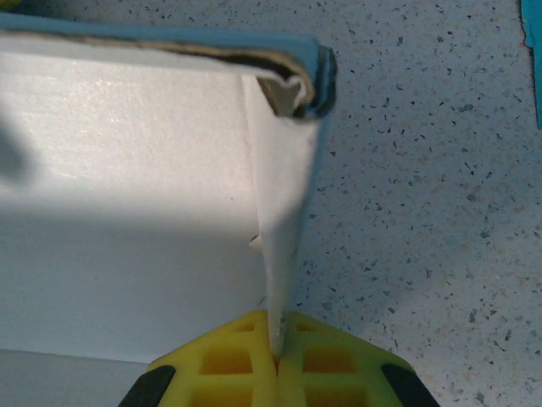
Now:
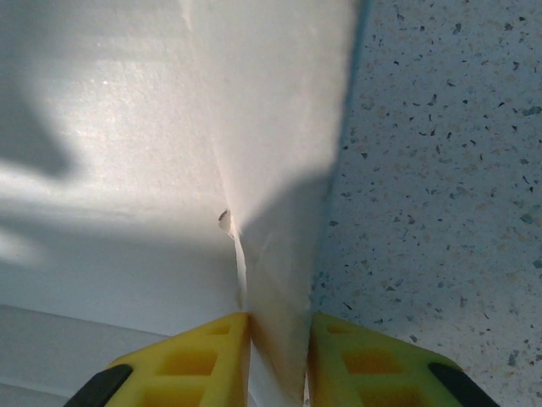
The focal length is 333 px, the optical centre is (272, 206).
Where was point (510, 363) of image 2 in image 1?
[471, 320]
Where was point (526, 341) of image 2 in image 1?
[481, 300]
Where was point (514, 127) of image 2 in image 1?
[453, 122]
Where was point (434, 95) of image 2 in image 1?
[387, 98]
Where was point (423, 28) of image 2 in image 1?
[371, 41]
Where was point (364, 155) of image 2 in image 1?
[333, 153]
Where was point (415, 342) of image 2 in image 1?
[392, 314]
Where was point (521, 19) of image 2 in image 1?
[449, 33]
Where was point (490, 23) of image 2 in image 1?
[425, 36]
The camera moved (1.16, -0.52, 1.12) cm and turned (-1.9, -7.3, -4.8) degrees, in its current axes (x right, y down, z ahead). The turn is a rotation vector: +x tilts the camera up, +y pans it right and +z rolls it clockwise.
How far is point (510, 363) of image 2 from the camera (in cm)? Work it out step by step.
Match in image 1: (471, 320)
Lens distortion: small
Without the rotation = (471, 320) rotated by (1.9, 7.3, 4.8) degrees = (520, 337)
Parallax in y = 337 - 363 = -26 px
Pixels from centre = 337 - 206 = 131 px
Depth = (focal length * move down - pixels from centre * move ahead) / parallax = (333 * (-0.52) - 131 * 1.12) / (-26) = (-173.16 - 146.72) / (-26) = -319.88 / (-26) = 12.3 cm
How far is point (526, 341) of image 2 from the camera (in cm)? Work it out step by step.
Match in image 1: (481, 300)
Lens distortion: small
Without the rotation = (481, 300) rotated by (1.9, 7.3, 4.8) degrees = (534, 317)
Parallax in y = 317 - 341 = -24 px
Pixels from centre = 317 - 206 = 111 px
Depth = (focal length * move down - pixels from centre * move ahead) / parallax = (333 * (-0.52) - 111 * 1.12) / (-24) = (-173.16 - 124.32) / (-24) = -297.48 / (-24) = 12.4 cm
